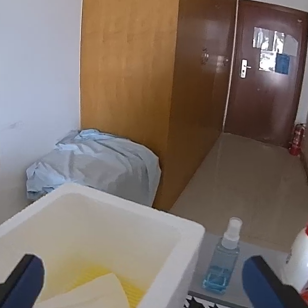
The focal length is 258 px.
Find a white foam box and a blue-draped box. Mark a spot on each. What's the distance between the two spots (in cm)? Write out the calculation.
White foam box: pixel (99, 235), depth ≈ 29.7 cm
Blue-draped box: pixel (96, 160), depth ≈ 127.0 cm
Gap across the image ≈ 25.5 cm
Depth gap = 127.0 − 29.7 = 97.3 cm
Distance = √(gap across the image² + depth gap²) = √(25.5² + 97.3²) = 100.6 cm
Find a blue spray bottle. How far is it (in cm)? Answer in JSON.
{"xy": [221, 260], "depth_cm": 33.0}
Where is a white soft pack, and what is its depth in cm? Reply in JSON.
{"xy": [91, 302], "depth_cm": 27.6}
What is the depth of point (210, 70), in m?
1.958
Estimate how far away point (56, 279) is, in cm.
29.9
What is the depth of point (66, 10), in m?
1.110
